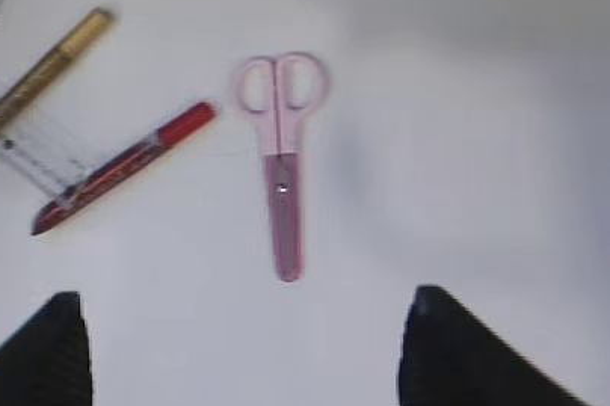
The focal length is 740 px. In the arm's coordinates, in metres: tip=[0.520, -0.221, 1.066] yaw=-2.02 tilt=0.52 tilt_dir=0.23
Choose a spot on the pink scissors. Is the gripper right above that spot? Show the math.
Pink scissors: pixel (283, 168)
Where the gripper would land: (410, 187)
Error right in the image ≈ -0.068 m
Error up in the image ≈ 0.009 m
Image right, in the arm's axes = (cos(yaw), sin(yaw)) = (cos(-2.02), sin(-2.02)) = (-0.434, -0.901)
Image up, in the arm's axes = (-sin(yaw), cos(yaw)) = (0.901, -0.434)
Move = error right * image right + error up * image up = -0.068 * (-0.434, -0.901) + 0.009 * (0.901, -0.434) = (0.038, 0.057) m
Goal = tip + move = (0.520, -0.221) + (0.038, 0.057) = (0.558, -0.164) m
Distance to move = sqrt(0.038^2 + 0.057^2) = 0.069 m
Lined up (within 0.02 m)? 0.069 >= 0.02, so no
